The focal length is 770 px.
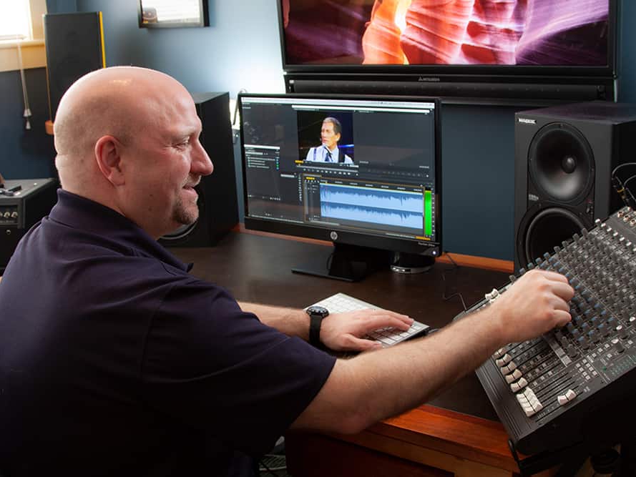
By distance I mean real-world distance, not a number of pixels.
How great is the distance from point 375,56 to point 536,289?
1.30 meters

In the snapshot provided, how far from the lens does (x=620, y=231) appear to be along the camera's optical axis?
133 cm

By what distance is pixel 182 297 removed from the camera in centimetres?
107

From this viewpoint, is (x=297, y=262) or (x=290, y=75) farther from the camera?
(x=290, y=75)

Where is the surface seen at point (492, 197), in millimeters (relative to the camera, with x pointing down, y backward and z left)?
(-122, -2300, -521)

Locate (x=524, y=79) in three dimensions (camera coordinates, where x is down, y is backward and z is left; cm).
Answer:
(-43, -206, -55)

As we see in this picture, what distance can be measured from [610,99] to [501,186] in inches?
17.1

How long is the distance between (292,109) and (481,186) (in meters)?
0.68

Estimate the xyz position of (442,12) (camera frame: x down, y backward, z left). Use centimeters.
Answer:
(-63, -216, -35)

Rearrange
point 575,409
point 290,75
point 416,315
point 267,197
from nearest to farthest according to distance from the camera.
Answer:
point 575,409
point 416,315
point 267,197
point 290,75

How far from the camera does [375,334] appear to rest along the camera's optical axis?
1.48m

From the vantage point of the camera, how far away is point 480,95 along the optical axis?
7.06ft

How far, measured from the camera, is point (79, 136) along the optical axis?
1190 mm

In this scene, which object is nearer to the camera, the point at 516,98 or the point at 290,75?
the point at 516,98

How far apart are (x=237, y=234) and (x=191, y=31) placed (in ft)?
2.93

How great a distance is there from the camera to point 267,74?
8.77 feet

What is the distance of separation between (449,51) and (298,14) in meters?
0.54

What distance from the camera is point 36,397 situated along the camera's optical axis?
110 centimetres

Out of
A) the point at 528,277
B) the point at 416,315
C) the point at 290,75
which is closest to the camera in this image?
the point at 528,277

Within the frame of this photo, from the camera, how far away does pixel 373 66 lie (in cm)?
233

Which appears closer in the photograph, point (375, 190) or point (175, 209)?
point (175, 209)

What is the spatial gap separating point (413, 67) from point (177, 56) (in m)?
1.03

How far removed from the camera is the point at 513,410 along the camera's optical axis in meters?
1.12
